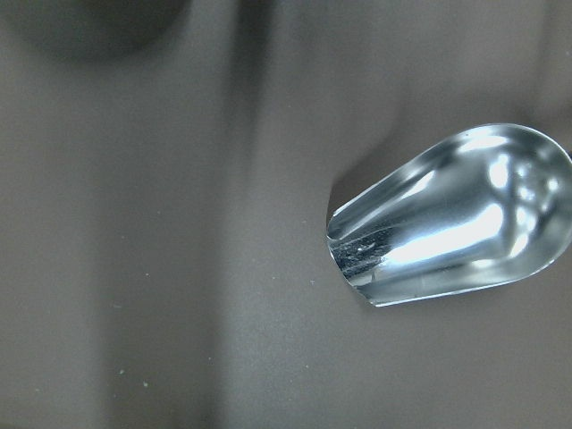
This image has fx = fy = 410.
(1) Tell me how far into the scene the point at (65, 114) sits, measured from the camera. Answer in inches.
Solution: Approximately 11 inches
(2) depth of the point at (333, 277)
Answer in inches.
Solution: Approximately 11 inches
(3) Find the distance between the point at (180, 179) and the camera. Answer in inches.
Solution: Approximately 11 inches
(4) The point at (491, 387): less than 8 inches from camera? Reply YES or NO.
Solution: NO
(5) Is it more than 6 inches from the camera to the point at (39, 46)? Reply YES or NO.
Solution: YES
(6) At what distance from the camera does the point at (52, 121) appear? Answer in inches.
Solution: Approximately 11 inches
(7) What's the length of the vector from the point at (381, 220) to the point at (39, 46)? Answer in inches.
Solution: Approximately 10 inches
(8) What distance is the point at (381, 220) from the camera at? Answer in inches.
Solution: Approximately 10 inches
